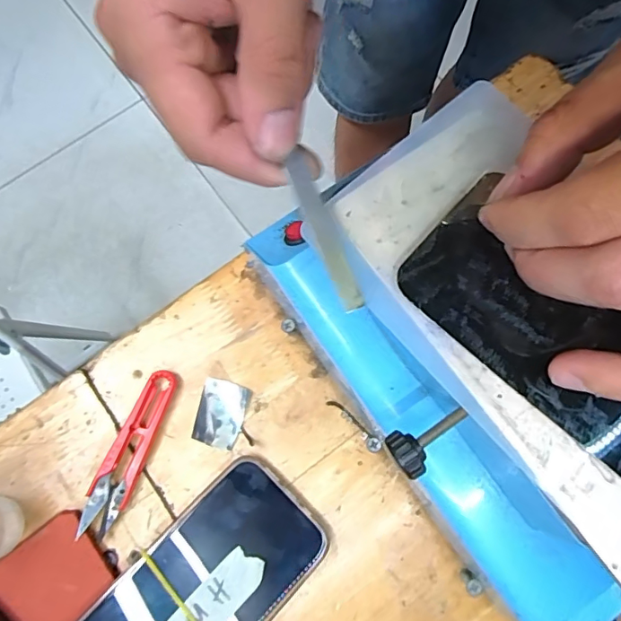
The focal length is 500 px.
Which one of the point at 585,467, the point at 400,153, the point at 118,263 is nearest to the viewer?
the point at 585,467

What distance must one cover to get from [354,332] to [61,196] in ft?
3.531

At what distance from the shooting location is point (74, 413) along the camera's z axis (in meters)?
0.315

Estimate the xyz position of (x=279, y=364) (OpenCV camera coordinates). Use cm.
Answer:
(-2.0, 3.5, 32.1)

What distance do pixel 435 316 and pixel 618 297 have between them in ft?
0.198

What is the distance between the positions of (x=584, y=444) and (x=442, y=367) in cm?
5.5

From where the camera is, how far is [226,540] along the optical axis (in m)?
0.280

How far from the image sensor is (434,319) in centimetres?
18.7

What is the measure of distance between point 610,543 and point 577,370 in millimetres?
59

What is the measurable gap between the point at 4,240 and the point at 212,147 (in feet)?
3.596

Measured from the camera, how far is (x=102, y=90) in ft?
3.972

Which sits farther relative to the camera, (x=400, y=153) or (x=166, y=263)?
(x=166, y=263)

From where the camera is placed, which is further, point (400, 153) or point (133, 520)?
point (133, 520)

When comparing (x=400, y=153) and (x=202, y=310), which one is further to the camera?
(x=202, y=310)

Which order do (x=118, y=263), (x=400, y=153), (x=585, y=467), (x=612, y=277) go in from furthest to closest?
(x=118, y=263) → (x=400, y=153) → (x=585, y=467) → (x=612, y=277)

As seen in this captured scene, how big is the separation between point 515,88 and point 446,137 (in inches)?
8.23

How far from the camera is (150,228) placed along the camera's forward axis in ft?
3.626

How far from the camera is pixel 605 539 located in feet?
0.547

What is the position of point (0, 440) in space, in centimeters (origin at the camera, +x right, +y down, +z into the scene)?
(-19.2, 8.0, 31.1)

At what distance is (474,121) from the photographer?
0.687 ft

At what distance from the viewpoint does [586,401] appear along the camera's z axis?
177 millimetres

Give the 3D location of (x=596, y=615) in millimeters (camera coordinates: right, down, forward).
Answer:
(117, 125, 206)

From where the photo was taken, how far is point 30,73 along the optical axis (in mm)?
1215
